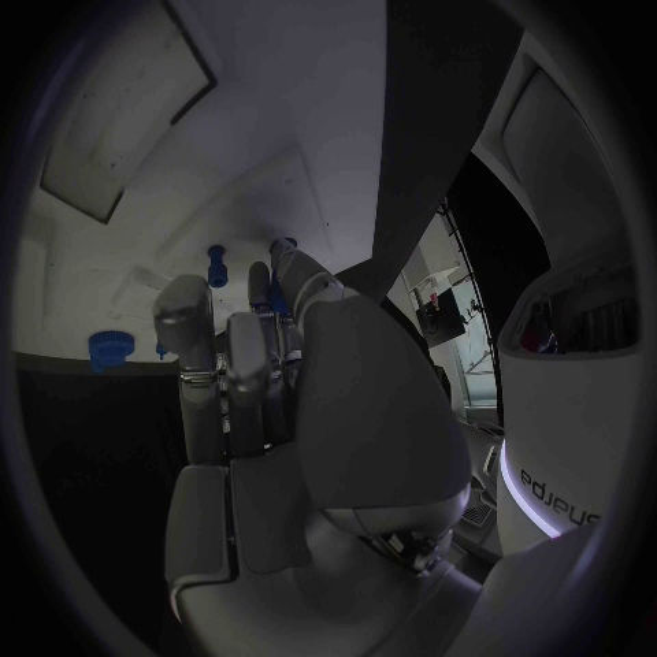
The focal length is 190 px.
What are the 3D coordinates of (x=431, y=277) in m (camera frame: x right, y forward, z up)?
(0.899, 1.362, 0.336)

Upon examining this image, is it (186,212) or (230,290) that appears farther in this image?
(230,290)

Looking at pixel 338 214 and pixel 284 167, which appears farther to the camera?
pixel 338 214

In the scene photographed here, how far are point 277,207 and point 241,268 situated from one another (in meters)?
0.060

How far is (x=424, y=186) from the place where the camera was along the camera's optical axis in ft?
0.433

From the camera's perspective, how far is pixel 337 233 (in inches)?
6.12

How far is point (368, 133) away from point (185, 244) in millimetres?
120

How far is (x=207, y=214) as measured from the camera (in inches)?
3.18

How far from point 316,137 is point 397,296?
154.2cm

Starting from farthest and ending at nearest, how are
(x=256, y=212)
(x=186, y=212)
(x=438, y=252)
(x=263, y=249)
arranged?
(x=438, y=252) → (x=263, y=249) → (x=256, y=212) → (x=186, y=212)

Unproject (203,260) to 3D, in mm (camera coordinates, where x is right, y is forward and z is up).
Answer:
(-86, 112, 38)

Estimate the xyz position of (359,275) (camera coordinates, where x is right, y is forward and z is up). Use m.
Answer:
(0.054, 0.274, 0.063)

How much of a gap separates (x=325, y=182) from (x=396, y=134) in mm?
50

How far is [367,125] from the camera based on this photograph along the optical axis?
0.073 meters

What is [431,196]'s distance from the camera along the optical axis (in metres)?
0.148

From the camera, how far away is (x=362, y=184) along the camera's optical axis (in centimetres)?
11.2

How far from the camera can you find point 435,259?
131.3 centimetres

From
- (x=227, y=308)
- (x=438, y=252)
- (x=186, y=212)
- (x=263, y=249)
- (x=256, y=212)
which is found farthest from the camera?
(x=438, y=252)

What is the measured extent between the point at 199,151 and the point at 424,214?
0.211 metres

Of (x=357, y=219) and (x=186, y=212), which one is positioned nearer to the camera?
(x=186, y=212)

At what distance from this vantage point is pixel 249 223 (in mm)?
104

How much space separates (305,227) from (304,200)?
26mm

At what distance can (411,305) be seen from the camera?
5.006 feet
